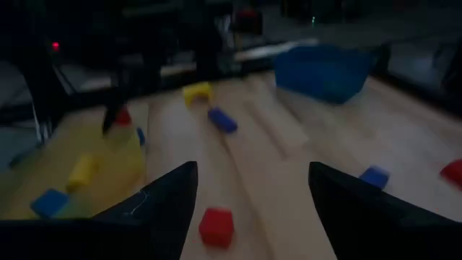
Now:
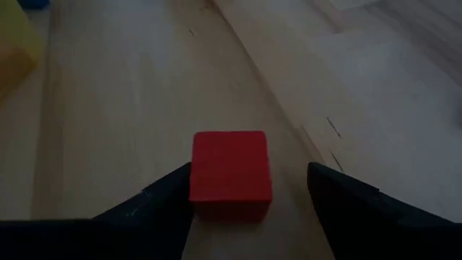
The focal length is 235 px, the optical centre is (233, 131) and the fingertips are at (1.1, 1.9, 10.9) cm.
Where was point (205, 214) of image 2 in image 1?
[205, 239]
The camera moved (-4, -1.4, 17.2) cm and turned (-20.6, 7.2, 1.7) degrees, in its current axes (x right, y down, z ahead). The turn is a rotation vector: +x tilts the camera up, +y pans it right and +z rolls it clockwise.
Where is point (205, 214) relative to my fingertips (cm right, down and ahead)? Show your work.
Match in image 1: (205, 239)
Lens distortion: small
Corrected for the turn = (205, 239) rotated by (20.6, -7.2, -1.7) degrees = (180, 150)
Shift in y = 150 − 214 = -64 px
Pixels from centre = 150 − 131 = 19 px
Depth = (focal length × move down − pixels from centre × move ahead) / shift = (235 × (-1.4) − 19 × 17.2) / (-64) = (-329 − 326.8) / (-64) = -655.8 / (-64) = 10.2 cm
Right of the camera = (x − centre x) × depth / focal length = (205 − 233) × 10.2 / 235 = -1.2 cm
Down from the camera = (y − centre y) × depth / focal length = (214 − 131) × 10.2 / 235 = 3.6 cm
Offset = (right, down, depth) − fingertips = (-1.2, 3.6, 10.2) − (1.1, 1.9, 10.9) = (-2.3, 1.7, -0.7) cm
Between the fingers? maybe
